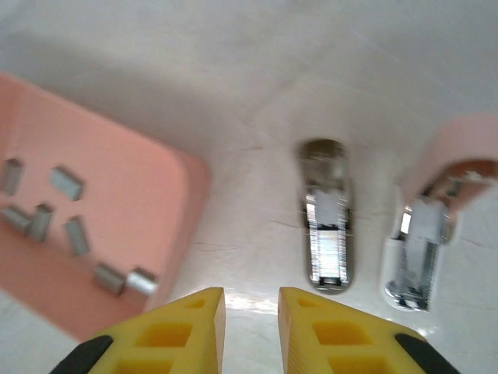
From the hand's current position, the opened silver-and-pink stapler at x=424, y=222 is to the right.
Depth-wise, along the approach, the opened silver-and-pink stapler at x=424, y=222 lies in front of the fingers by 0.052 metres.
